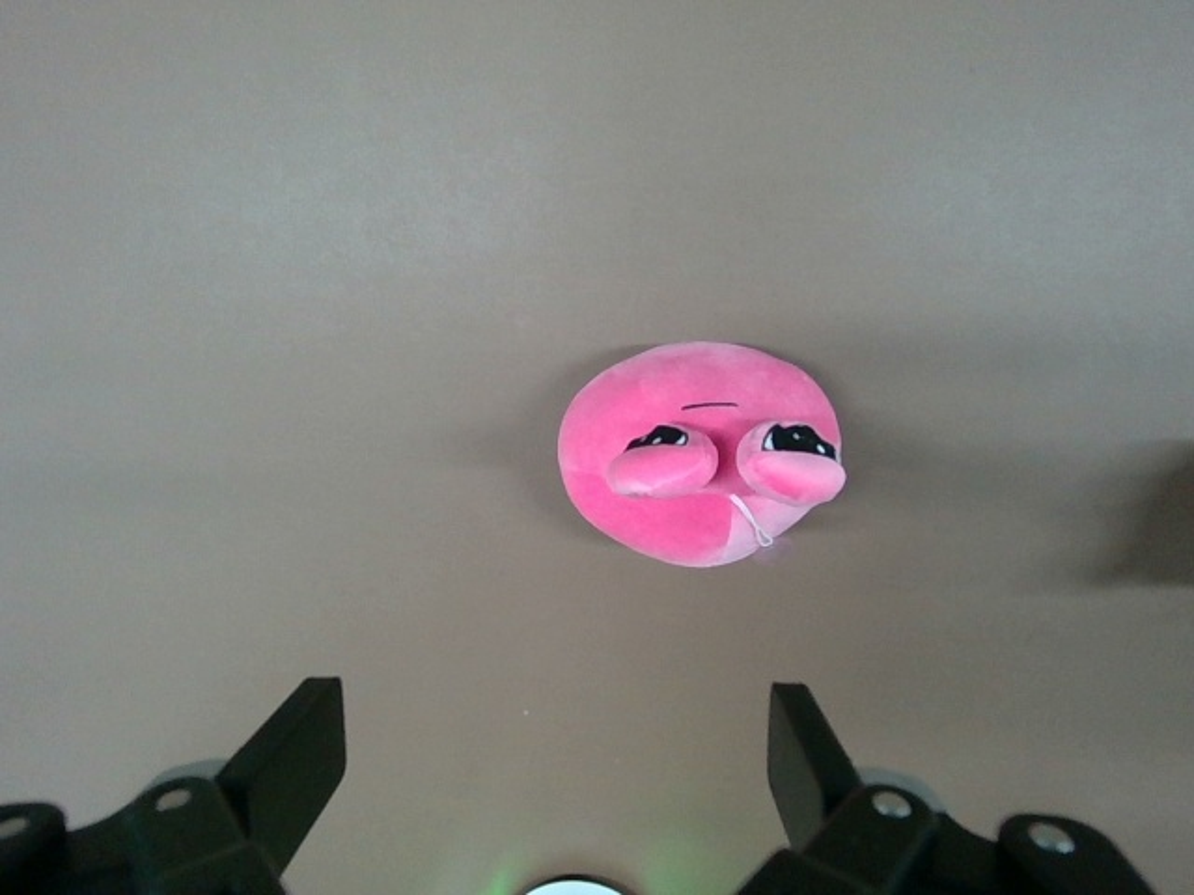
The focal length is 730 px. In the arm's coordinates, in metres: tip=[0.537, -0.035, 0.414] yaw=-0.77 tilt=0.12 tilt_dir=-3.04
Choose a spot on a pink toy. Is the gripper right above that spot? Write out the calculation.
Pink toy: pixel (698, 448)
Where the gripper would land: (615, 492)
Offset right in the picture ≈ 0.044 m
Offset up in the picture ≈ 0.025 m
Picture right, in the arm's axes = (cos(yaw), sin(yaw)) = (cos(-0.77), sin(-0.77)) = (0.718, -0.696)
Picture up, in the arm's axes = (-sin(yaw), cos(yaw)) = (0.696, 0.718)
Move = offset right × picture right + offset up × picture up = 0.044 × (0.718, -0.696) + 0.025 × (0.696, 0.718) = (0.049, -0.013) m
Target = tip + move = (0.537, -0.035) + (0.049, -0.013) = (0.586, -0.048) m
Distance to move = √(0.049² + (-0.013)²) = 0.051 m
Lined up (within 0.02 m)? 0.051 ≥ 0.02, so no
